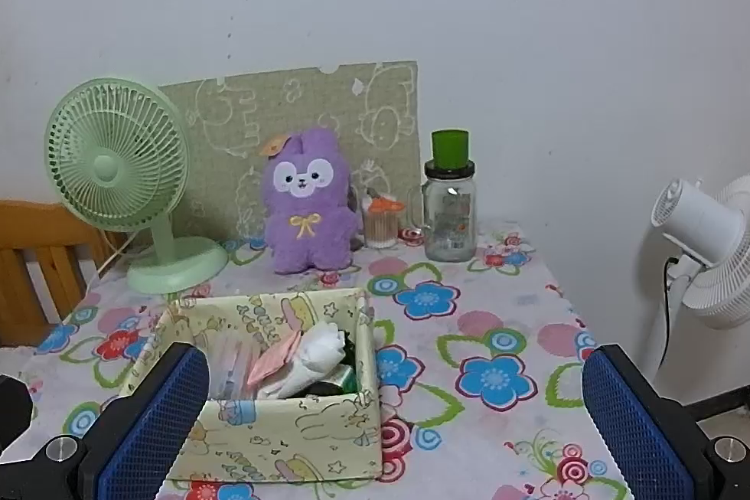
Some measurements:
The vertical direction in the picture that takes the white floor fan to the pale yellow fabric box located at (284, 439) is down.
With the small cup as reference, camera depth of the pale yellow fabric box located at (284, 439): closer.
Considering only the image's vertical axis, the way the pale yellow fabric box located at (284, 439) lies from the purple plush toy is down.
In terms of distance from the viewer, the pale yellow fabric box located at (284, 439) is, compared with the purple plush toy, closer.
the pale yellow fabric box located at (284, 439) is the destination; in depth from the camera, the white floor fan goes closer
